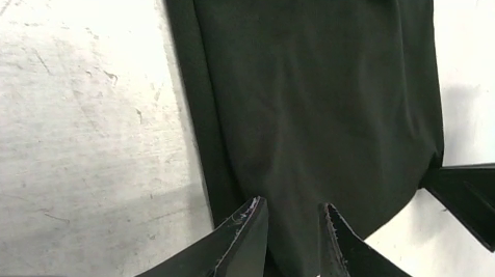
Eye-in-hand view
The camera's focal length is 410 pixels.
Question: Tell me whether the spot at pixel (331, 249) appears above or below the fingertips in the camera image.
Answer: Below.

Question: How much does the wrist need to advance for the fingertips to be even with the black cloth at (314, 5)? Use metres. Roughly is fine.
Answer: 0.11m.

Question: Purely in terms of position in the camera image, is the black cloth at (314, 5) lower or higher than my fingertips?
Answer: Higher.

